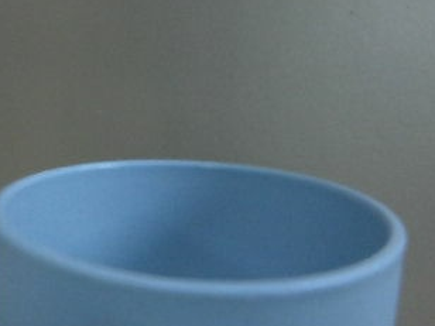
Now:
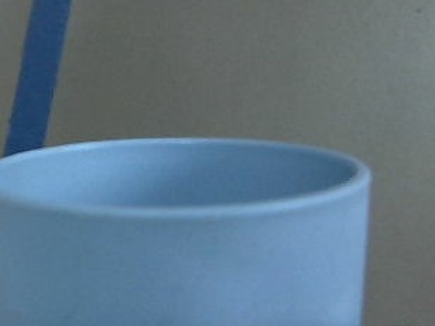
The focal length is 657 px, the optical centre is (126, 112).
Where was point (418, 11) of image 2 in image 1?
out of view
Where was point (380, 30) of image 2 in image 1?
out of view
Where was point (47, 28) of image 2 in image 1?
out of view
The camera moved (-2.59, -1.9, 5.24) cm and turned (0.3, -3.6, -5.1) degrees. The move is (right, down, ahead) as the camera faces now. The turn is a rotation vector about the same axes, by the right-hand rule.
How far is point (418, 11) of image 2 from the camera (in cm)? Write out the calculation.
Match in image 1: out of view, so can't triangulate
Depth: about 19.8 cm
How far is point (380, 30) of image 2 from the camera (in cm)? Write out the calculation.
Match in image 1: out of view, so can't triangulate
Depth: about 19.6 cm
